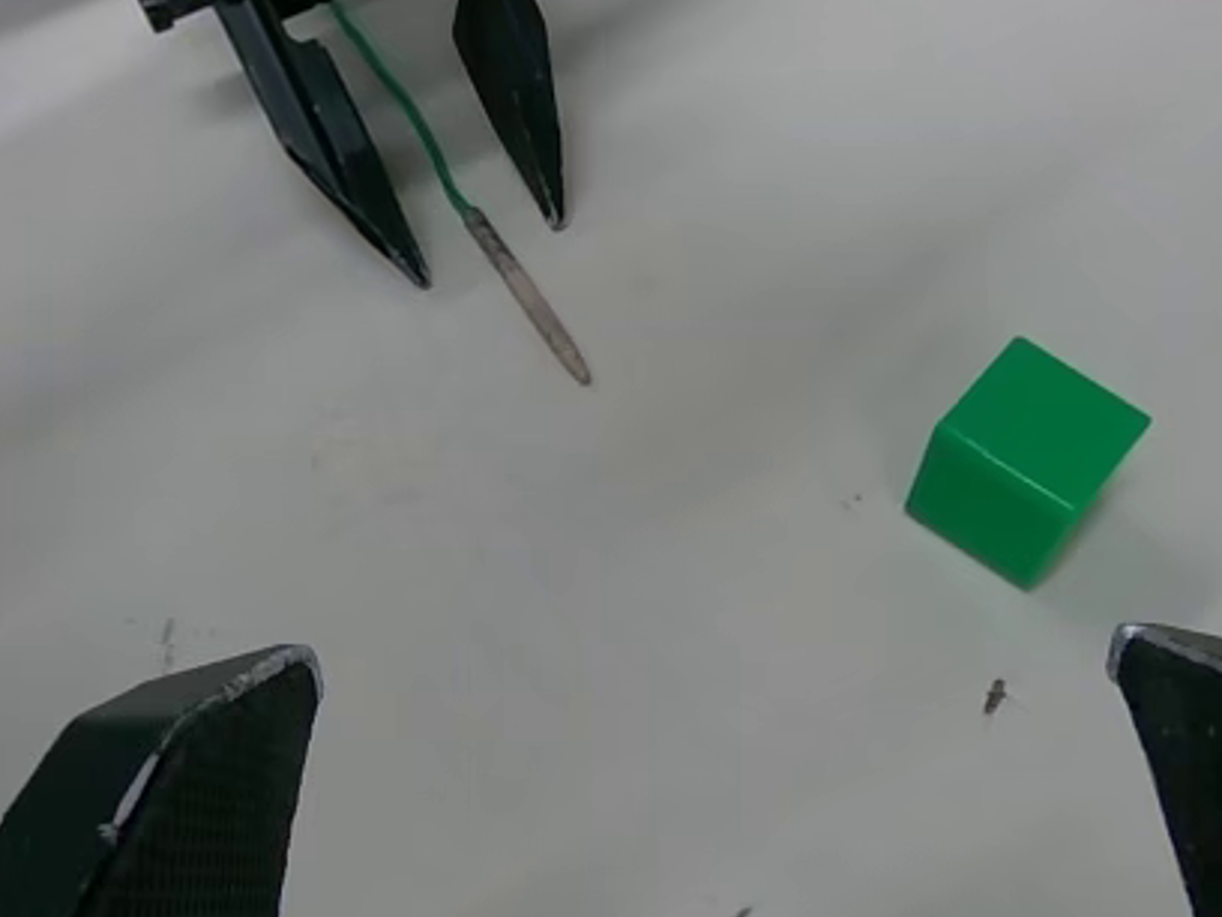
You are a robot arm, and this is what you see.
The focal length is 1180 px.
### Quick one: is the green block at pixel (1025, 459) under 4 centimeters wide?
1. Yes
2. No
1

